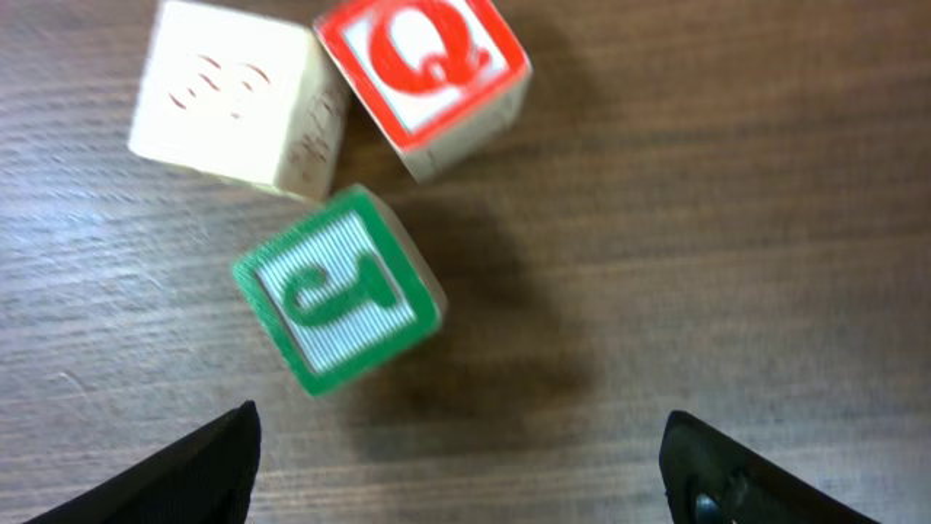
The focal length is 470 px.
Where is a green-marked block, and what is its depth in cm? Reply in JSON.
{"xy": [338, 283], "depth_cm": 8.7}
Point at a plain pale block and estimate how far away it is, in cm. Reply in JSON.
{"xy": [243, 92], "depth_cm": 8.7}
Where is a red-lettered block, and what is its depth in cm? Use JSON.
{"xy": [428, 56], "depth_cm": 8.6}
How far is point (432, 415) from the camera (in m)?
0.117
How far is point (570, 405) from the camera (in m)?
0.117
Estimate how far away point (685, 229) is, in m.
0.115
